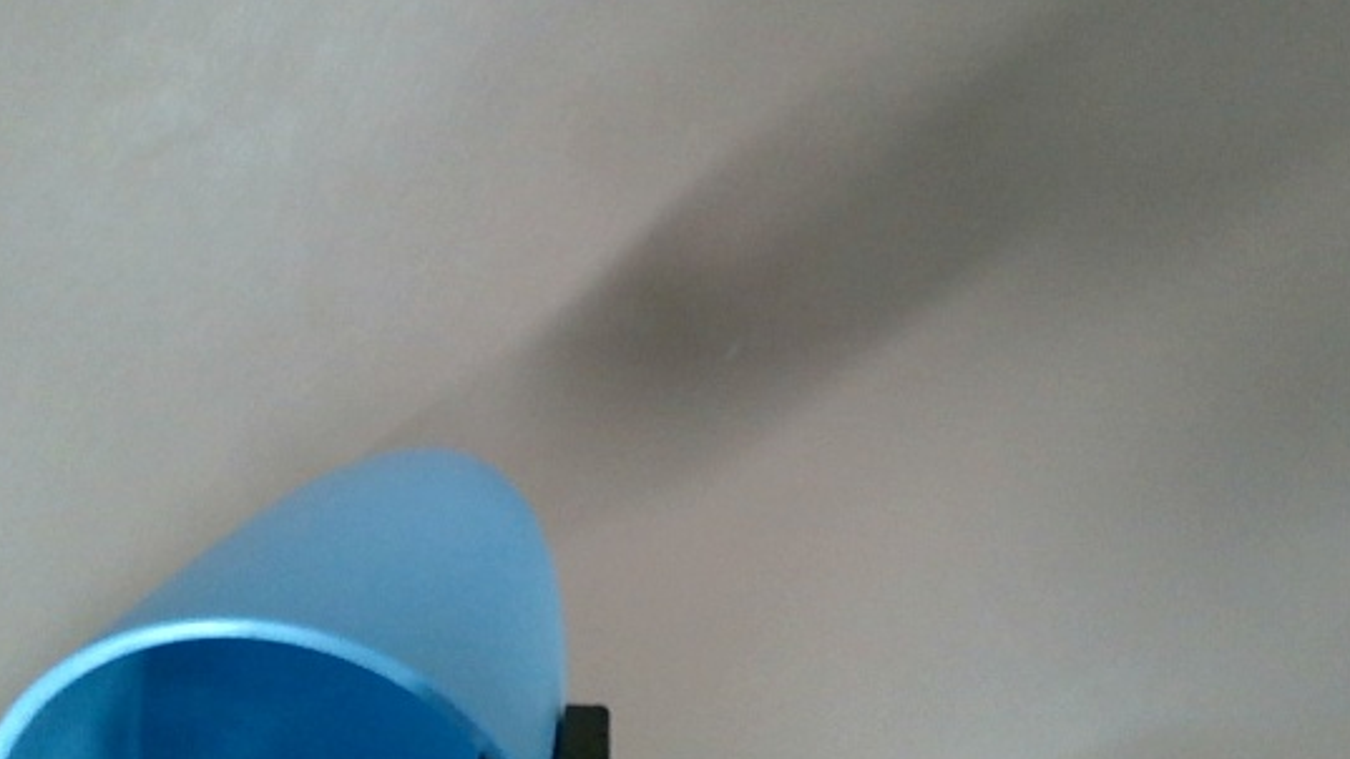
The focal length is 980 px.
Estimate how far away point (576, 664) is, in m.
0.410
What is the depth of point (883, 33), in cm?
31.4
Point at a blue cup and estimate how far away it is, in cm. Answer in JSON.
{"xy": [323, 677], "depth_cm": 19.5}
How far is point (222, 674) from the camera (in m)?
0.182
